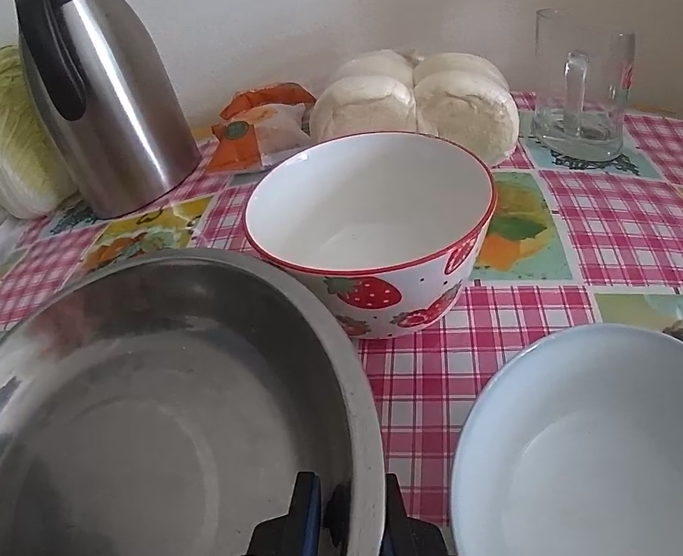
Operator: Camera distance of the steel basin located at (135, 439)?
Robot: 16.1cm
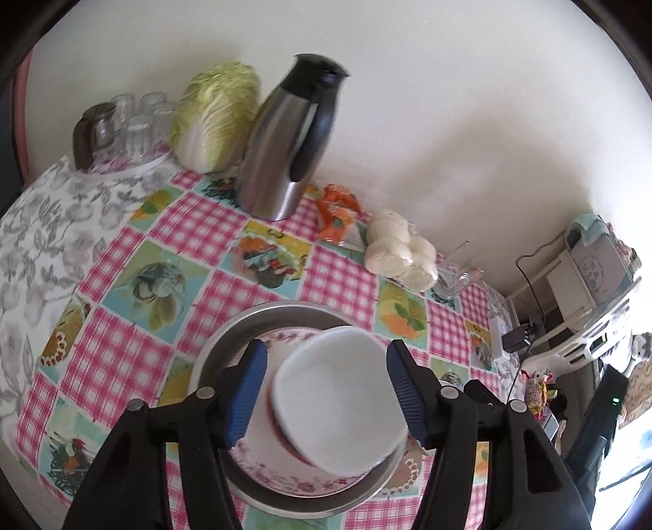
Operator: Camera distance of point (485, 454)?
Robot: 32.0cm
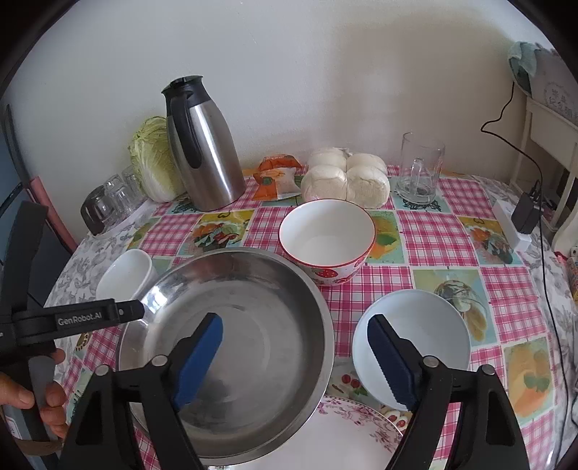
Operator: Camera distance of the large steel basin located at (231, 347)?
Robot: 20.7cm
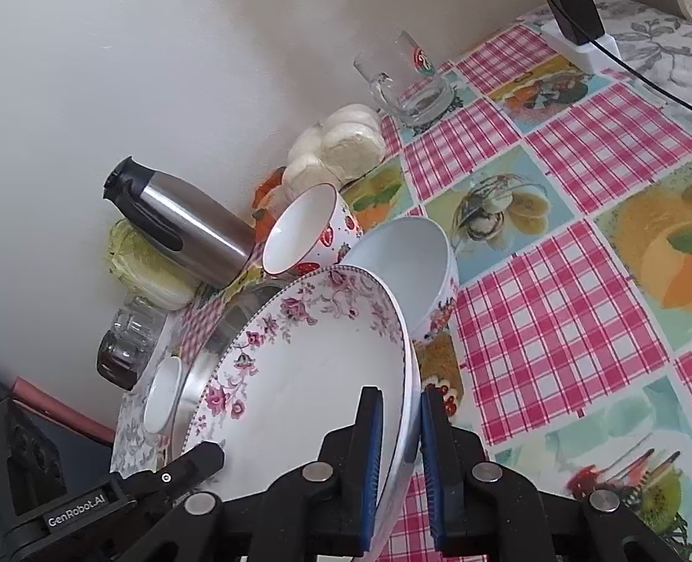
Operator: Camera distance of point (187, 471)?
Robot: 18.1cm
